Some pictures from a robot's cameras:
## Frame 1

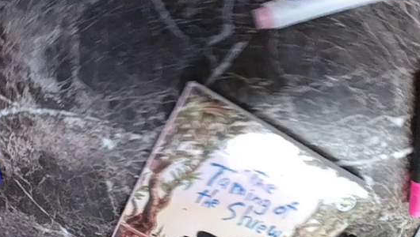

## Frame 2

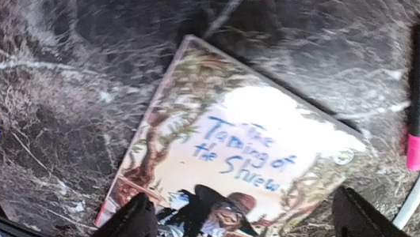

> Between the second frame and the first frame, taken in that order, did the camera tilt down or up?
up
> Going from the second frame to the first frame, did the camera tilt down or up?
up
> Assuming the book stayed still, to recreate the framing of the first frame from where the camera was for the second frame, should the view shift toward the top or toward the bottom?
toward the top
